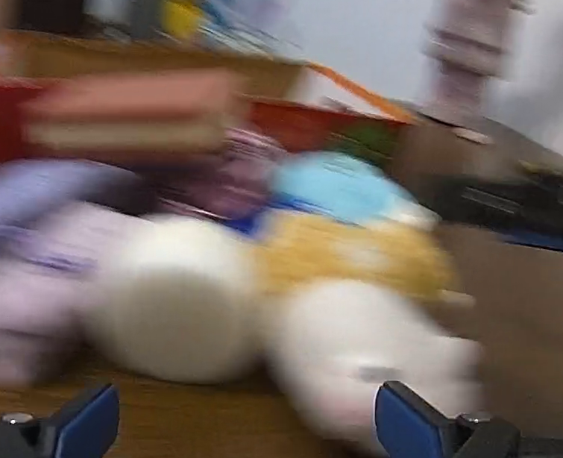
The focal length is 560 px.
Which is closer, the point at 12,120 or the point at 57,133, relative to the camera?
the point at 57,133

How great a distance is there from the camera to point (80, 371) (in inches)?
8.02

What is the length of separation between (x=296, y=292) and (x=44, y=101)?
228 mm

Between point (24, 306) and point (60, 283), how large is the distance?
1.7cm

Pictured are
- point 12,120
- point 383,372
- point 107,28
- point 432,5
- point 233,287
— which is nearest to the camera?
point 383,372

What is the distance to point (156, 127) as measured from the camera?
0.270 metres

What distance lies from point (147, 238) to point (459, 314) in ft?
0.632

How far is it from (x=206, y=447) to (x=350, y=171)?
0.235 m

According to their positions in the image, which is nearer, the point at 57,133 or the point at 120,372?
the point at 120,372

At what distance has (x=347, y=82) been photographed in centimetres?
52.1

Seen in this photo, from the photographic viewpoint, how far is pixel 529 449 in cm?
9.3

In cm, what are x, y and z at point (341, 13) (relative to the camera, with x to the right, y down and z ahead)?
(19.8, -68.9, 168.8)

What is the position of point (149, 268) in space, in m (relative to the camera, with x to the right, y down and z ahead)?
(-0.045, 0.013, 0.186)

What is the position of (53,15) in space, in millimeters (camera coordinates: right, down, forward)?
(-1915, -1847, 4223)

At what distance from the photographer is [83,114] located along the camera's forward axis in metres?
0.278

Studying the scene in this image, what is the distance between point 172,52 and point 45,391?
0.433 m

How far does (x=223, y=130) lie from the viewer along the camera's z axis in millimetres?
279

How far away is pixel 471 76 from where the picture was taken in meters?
0.792

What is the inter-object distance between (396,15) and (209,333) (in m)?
1.392

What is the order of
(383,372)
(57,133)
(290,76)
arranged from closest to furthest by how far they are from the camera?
(383,372) < (57,133) < (290,76)

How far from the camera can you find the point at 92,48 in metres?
0.521

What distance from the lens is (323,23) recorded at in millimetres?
1818
